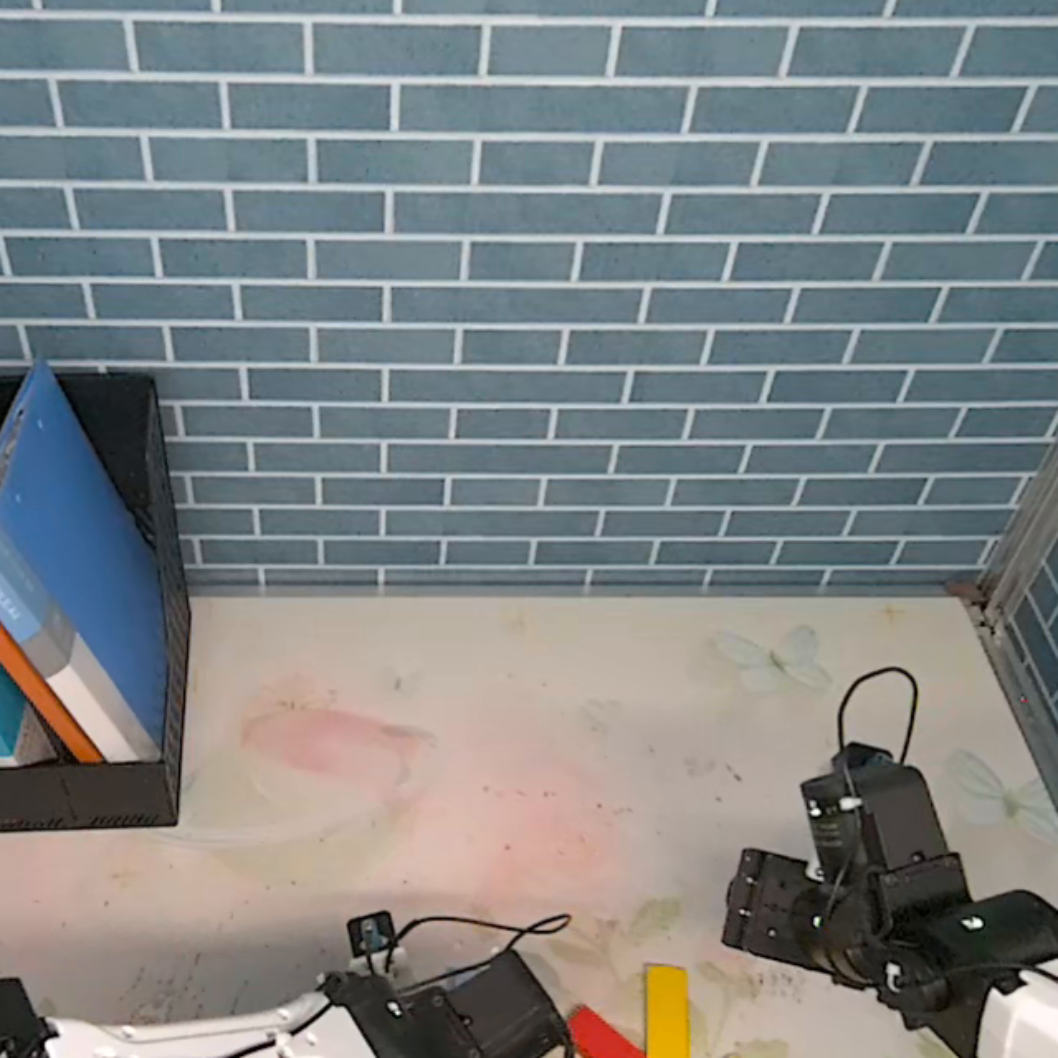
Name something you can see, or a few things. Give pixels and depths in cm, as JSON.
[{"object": "orange spine book", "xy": [40, 700], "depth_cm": 94.9}]
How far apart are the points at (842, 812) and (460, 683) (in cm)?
53.4
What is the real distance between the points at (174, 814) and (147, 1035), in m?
0.54
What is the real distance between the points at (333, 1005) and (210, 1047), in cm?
9.0
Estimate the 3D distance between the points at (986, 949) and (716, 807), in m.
0.49
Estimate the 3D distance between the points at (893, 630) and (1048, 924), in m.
0.68
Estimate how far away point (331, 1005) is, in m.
0.61
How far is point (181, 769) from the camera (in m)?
1.09
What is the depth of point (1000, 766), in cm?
111.6
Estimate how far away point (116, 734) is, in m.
0.99
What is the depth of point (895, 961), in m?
0.61
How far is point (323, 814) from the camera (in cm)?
106.7
